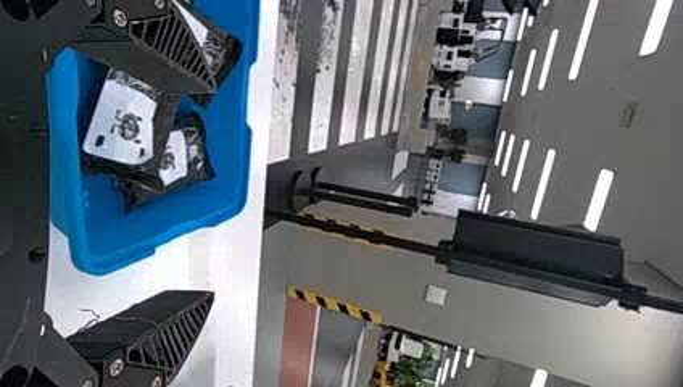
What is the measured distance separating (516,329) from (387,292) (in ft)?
2.967

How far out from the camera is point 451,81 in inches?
376.96

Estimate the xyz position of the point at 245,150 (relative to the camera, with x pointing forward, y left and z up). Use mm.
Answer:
(471, 130, 56)

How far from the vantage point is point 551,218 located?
5.079 metres

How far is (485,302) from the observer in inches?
94.22

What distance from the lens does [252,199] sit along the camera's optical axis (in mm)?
649

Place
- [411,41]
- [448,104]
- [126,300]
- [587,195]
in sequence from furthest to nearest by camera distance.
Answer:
[448,104] > [411,41] > [587,195] > [126,300]

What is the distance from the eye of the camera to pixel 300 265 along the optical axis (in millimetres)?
2822

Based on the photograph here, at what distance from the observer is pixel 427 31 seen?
6896 millimetres

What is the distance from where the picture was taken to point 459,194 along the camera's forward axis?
41.289 ft

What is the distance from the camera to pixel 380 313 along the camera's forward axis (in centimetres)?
267.6

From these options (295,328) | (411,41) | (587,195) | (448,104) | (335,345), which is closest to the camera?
(295,328)

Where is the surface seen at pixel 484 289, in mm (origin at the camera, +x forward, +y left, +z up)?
(2377, -973, -666)

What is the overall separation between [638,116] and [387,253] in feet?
9.512

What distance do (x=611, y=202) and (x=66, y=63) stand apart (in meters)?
4.367

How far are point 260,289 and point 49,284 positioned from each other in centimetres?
222.4

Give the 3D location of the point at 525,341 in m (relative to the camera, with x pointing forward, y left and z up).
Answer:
(2.354, -1.253, -1.015)

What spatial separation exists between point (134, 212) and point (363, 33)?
3.479 meters

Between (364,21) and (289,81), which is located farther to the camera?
(364,21)

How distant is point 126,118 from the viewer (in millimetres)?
310

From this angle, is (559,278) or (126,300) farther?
(559,278)

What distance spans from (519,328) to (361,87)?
2683mm
